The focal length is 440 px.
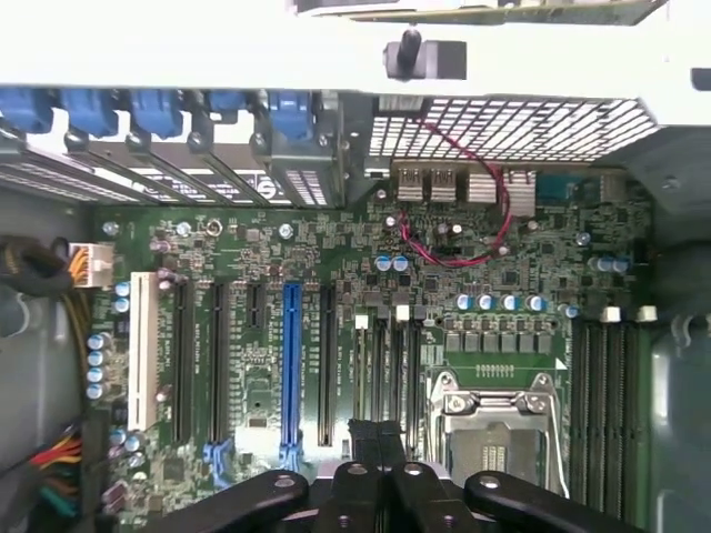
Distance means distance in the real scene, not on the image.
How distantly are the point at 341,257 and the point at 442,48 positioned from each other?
158mm

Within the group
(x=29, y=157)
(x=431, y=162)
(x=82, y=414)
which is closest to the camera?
(x=29, y=157)

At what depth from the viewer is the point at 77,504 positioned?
224 millimetres

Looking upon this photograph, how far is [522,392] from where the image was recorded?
24.7cm

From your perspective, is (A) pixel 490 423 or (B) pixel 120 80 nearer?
(B) pixel 120 80

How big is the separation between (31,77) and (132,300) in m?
0.156

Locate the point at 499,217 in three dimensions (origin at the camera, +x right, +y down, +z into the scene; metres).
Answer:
(0.077, -0.029, 0.231)

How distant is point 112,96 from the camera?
0.431ft

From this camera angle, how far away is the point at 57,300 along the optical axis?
0.231 m

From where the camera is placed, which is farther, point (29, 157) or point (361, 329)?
point (361, 329)

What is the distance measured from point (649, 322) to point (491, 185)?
0.126m

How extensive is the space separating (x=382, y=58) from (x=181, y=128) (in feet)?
0.234

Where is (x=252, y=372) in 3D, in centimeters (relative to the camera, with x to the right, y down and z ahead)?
(-5.8, 5.8, 24.9)

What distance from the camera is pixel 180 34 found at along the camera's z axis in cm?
9.9

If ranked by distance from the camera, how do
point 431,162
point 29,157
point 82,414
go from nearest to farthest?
point 29,157, point 431,162, point 82,414

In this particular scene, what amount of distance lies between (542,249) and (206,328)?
0.651 ft

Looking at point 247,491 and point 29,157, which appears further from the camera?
point 29,157

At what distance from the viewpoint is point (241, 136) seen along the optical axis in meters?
0.143

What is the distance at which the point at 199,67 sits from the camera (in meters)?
0.100

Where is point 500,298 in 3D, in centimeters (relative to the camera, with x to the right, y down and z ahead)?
(8.3, 1.5, 25.0)

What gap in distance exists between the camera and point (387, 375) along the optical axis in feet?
0.816

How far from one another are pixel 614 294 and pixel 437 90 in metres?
0.203

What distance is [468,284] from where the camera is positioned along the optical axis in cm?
25.1
